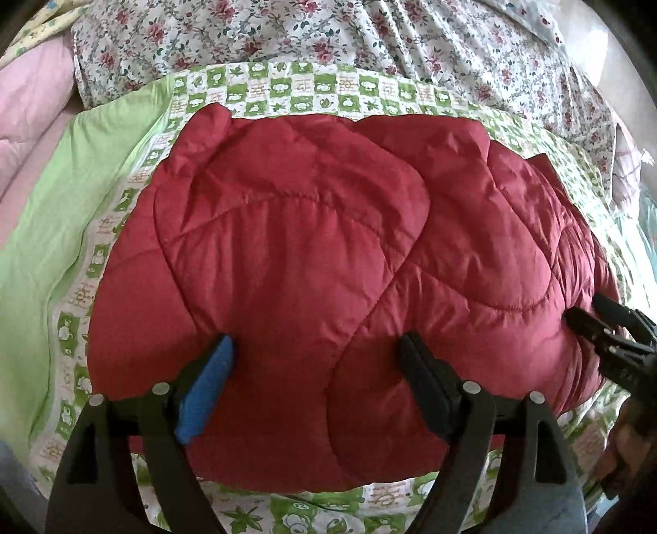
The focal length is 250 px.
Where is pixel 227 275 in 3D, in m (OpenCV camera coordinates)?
(-0.042, 0.003, 0.115)

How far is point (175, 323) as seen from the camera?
10.7cm

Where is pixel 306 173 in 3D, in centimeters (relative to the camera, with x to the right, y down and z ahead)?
(-0.7, -5.9, 14.9)

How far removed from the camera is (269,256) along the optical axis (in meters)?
0.12

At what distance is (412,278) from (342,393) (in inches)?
2.55

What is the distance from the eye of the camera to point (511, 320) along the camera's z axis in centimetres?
10.2

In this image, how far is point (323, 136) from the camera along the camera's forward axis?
0.562ft

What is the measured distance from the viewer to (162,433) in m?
0.05

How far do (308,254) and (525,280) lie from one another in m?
0.13

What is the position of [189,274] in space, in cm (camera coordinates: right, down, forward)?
(-6.5, 0.3, 11.8)

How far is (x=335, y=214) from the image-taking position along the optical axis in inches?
5.34

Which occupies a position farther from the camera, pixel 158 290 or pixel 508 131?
pixel 508 131

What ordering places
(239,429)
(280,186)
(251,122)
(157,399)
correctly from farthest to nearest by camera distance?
(251,122), (280,186), (239,429), (157,399)

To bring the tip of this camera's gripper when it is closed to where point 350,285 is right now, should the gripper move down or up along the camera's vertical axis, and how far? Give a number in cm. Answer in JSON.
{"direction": "up", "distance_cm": 2.7}

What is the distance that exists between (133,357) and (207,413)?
0.183 ft

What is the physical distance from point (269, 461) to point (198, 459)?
3.2 centimetres

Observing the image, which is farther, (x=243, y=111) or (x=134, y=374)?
(x=243, y=111)

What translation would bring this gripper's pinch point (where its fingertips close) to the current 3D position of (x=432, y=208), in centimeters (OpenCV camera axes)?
(7.2, -7.2, 1.2)

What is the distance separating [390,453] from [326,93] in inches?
18.65

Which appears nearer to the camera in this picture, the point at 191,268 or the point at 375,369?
the point at 375,369

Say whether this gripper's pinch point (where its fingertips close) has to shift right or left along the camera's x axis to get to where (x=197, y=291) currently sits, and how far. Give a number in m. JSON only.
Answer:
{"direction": "left", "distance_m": 0.058}

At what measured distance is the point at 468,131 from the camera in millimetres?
171

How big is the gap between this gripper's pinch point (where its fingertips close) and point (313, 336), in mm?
28

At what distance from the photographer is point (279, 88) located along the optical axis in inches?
14.18

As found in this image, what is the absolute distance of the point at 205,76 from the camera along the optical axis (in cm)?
33.4

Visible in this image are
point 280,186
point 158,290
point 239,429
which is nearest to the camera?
point 239,429

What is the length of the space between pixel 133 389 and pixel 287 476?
8.0cm
